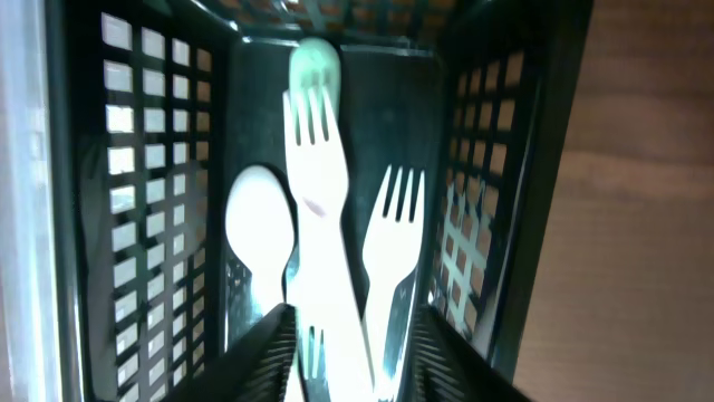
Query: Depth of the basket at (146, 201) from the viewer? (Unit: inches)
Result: about 4.9 inches
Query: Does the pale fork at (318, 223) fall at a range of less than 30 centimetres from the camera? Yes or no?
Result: yes
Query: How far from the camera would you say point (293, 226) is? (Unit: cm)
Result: about 17.2 centimetres
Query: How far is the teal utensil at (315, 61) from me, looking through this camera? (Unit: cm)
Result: about 15.4 centimetres
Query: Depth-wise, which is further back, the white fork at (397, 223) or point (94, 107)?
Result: the white fork at (397, 223)
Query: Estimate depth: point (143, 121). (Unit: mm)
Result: about 116 millimetres
